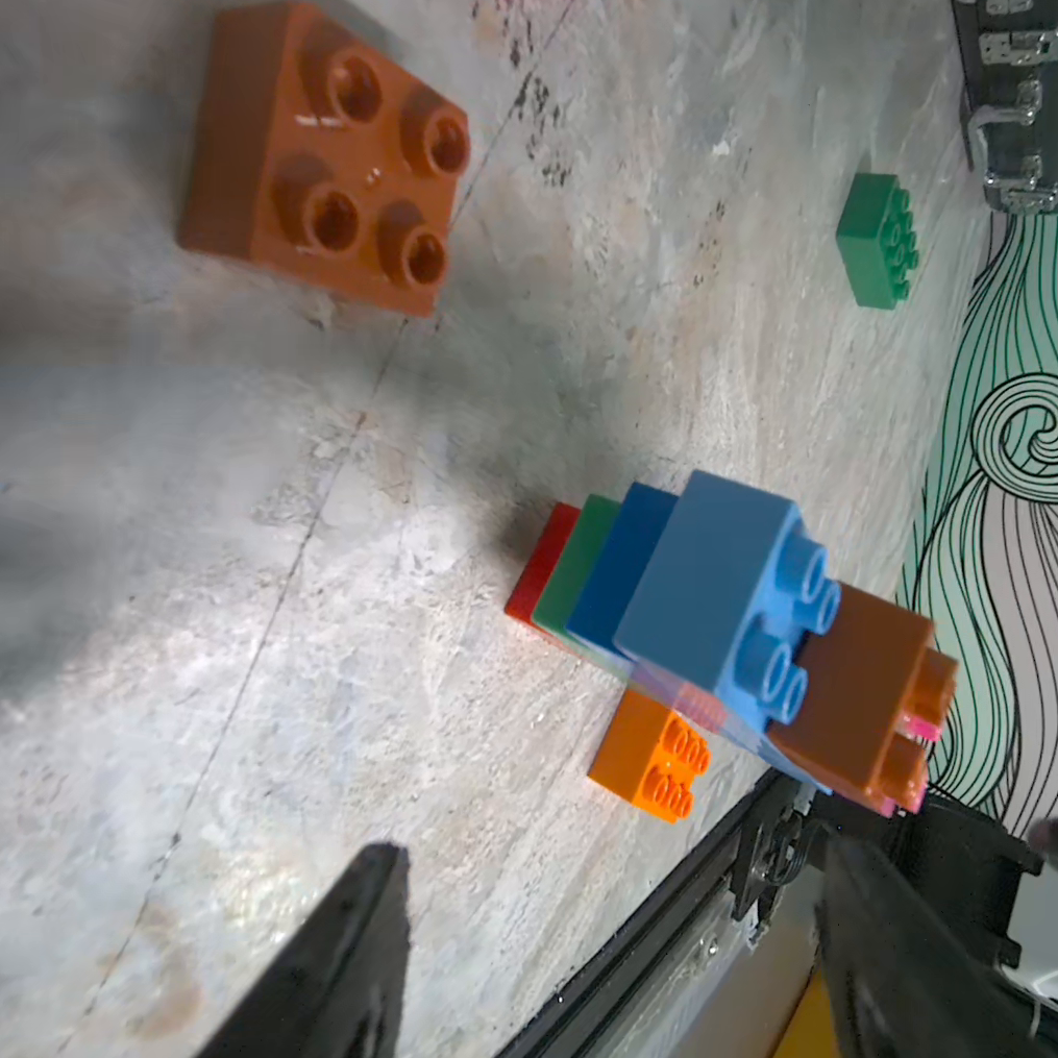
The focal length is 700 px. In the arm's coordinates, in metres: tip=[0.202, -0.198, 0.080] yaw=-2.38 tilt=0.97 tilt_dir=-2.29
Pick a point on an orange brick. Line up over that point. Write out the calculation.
Orange brick: at (334, 147)
Going straight down, the gripper lands at: (293, 661)
Offset right in the picture: about 0.008 m
Offset up in the picture: about 0.085 m
Picture right, in the arm's axes = (cos(yaw), sin(yaw)) = (cos(-2.38), sin(-2.38)) = (-0.724, -0.690)
Picture up, in the arm's axes = (-sin(yaw), cos(yaw)) = (0.690, -0.724)
Move = offset right * picture right + offset up * picture up = 0.008 * (-0.724, -0.690) + 0.085 * (0.690, -0.724) = (0.053, -0.067) m
Goal = tip + move = (0.202, -0.198) + (0.053, -0.067) = (0.255, -0.265) m
Length of the move = sqrt(0.053^2 + (-0.067)^2) = 0.085 m
Already lined up (within 0.02 m)? 0.085 >= 0.02, so no
